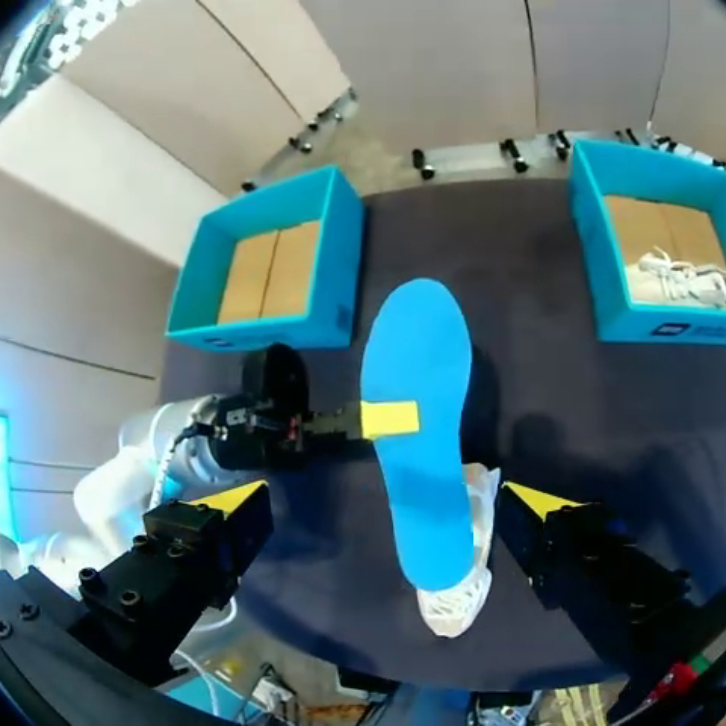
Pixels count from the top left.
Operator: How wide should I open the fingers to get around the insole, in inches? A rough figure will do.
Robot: 3
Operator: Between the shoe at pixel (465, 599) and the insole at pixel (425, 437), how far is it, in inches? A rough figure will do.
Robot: 11
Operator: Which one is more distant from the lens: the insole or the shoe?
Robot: shoe
